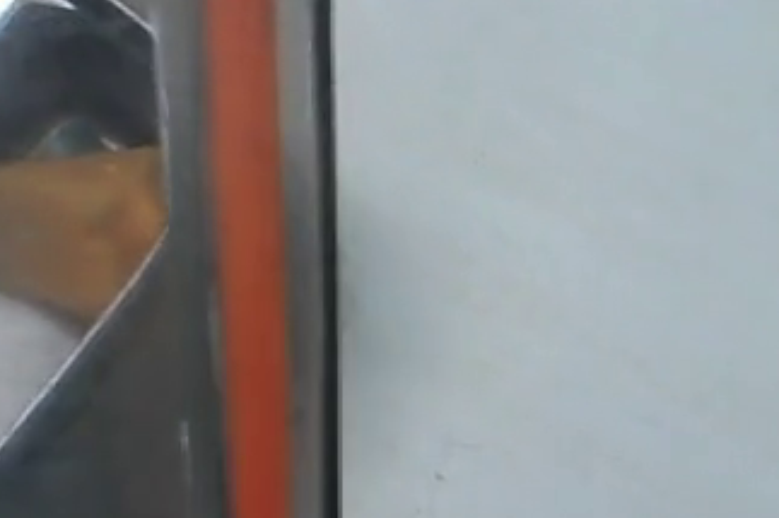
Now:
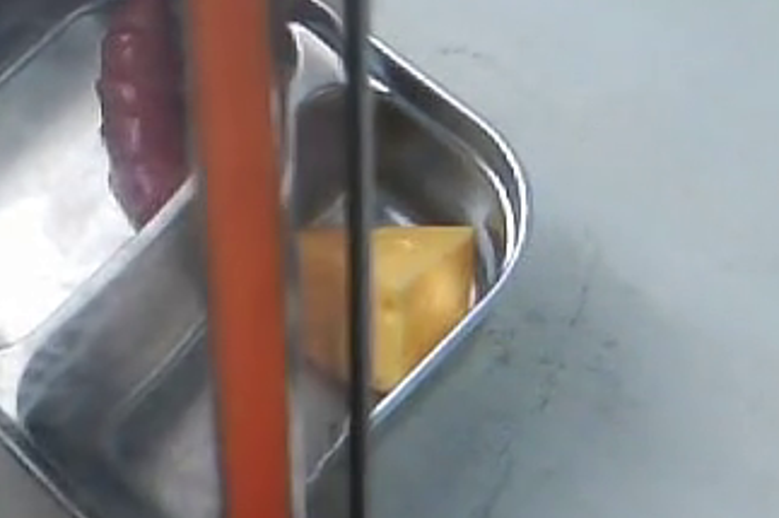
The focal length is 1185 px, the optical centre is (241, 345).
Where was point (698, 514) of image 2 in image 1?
[417, 395]
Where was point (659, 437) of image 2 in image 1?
[377, 325]
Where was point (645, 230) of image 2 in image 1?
[351, 124]
